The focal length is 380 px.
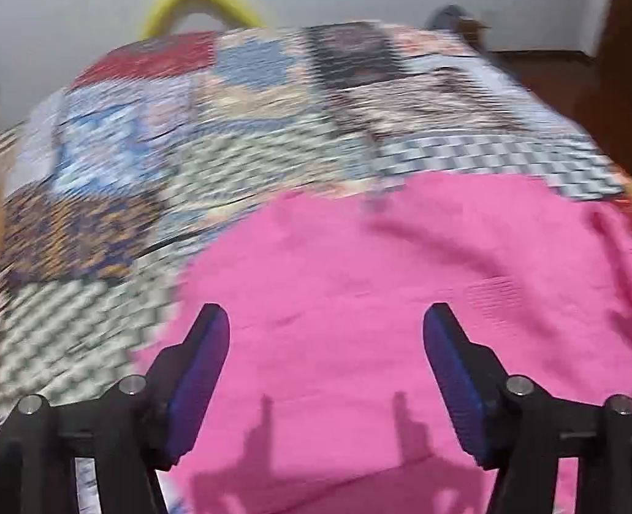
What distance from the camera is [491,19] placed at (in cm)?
139.0

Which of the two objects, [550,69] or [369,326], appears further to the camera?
[550,69]

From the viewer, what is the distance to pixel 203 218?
361 millimetres

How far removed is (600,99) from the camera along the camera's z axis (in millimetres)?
1474

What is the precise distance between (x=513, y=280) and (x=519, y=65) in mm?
2011

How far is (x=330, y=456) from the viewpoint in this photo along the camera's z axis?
18.3cm

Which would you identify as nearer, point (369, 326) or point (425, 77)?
point (369, 326)

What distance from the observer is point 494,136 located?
1.088ft

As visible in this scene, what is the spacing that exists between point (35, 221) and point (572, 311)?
21.72 inches

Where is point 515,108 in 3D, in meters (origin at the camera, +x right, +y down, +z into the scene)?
(0.256, -0.184, 0.406)

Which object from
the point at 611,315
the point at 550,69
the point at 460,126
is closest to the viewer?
the point at 611,315

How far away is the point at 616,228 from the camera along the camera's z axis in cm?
22.9

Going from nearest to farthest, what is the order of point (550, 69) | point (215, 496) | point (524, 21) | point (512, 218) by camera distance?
point (215, 496) → point (512, 218) → point (524, 21) → point (550, 69)

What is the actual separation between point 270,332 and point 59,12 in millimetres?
1377

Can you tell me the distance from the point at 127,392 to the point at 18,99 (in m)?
1.600

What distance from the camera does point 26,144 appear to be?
0.440m

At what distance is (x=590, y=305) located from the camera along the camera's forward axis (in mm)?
213

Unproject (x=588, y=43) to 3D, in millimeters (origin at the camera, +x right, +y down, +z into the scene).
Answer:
(1666, -1246, 1559)

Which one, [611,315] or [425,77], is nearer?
[611,315]

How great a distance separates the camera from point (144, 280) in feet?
1.063

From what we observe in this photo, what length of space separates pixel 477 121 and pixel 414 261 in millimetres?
230

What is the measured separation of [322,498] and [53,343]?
0.303m

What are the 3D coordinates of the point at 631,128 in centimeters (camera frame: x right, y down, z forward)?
(160.6, -59.9, 132.5)
